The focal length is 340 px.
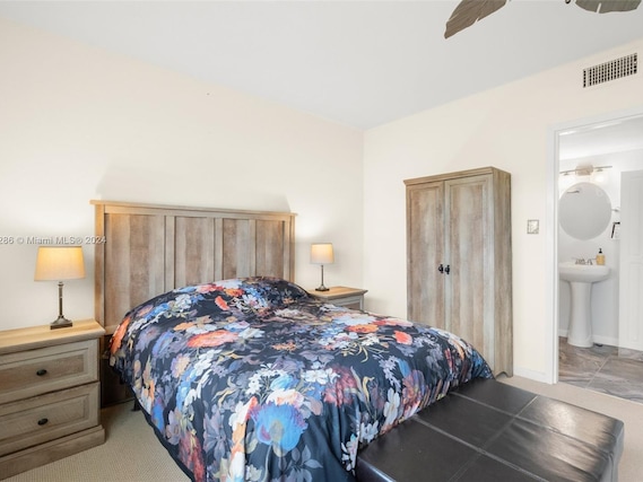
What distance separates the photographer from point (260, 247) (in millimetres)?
3275

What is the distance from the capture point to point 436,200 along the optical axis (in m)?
3.20

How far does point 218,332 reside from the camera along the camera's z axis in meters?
1.86

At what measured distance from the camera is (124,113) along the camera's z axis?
2.63 m

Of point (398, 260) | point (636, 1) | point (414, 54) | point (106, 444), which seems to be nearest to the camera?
point (636, 1)

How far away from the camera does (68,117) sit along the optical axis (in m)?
2.39

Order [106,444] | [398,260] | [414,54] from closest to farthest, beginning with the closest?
[106,444] < [414,54] < [398,260]

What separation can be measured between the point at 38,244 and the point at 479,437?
9.06 feet

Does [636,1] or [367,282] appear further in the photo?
[367,282]

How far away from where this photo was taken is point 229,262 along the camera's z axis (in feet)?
10.0

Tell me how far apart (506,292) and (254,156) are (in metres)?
2.68

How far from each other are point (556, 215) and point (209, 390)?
2.99 metres

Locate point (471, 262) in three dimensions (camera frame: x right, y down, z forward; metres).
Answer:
(1.31, 0.19, 2.95)

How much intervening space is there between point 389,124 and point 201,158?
2.30 m

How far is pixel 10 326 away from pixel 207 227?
4.65ft

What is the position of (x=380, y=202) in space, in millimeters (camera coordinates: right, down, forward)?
(736, -480, 4226)

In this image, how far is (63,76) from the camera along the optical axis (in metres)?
2.38

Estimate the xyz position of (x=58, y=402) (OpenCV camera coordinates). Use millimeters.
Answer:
(-1496, 919, 1934)

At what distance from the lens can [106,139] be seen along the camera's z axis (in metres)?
2.54

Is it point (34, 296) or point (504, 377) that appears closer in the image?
point (34, 296)

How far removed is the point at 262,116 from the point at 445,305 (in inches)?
101

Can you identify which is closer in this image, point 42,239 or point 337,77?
point 42,239

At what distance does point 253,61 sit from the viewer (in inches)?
107
